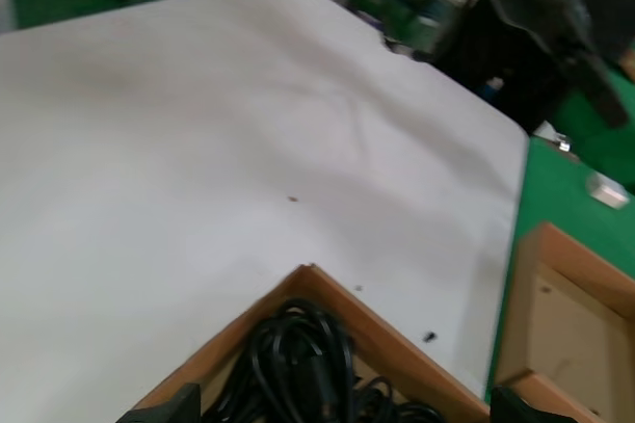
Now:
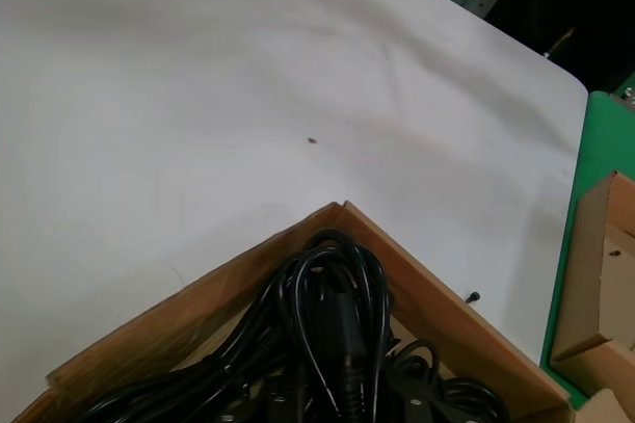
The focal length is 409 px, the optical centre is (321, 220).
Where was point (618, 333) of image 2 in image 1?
[546, 360]
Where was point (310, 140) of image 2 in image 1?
[290, 198]
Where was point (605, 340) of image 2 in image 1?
[533, 372]
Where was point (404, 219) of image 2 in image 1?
[372, 268]
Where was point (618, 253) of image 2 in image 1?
[550, 290]
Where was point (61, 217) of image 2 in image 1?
[82, 281]
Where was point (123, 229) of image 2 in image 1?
[135, 289]
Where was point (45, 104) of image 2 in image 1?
[59, 174]
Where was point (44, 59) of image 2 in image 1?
[54, 130]
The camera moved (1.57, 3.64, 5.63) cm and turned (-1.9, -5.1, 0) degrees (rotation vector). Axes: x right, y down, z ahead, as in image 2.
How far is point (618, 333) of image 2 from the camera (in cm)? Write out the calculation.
Same point in image 1: (546, 360)
Lens distortion: small
Without the rotation = (546, 360) rotated by (1.9, 5.1, 0) degrees = (593, 352)
Disparity in x = 593 − 618 = -25 px
Pixels from centre = 593 − 321 = 272 px
Depth = (focal length × move right − pixels from centre × move ahead) / disparity = (409 × 1.57 − 272 × 5.63) / (-25) = (642.13 − 1531.36) / (-25) = -889.23 / (-25) = 35.6 cm
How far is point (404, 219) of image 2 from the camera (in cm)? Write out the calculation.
Same point in image 1: (372, 268)
Lens distortion: small
Without the rotation = (372, 268) rotated by (1.9, 5.1, 0) degrees = (409, 255)
Disparity in y = 255 − 219 = 36 px
Pixels from centre = 255 − 220 = 35 px
Depth = (focal length × move down − pixels from centre × move ahead) / disparity = (409 × 3.64 − 35 × 5.63) / 36 = (1488.76 − 197.05) / 36 = 1291.71 / 36 = 35.9 cm
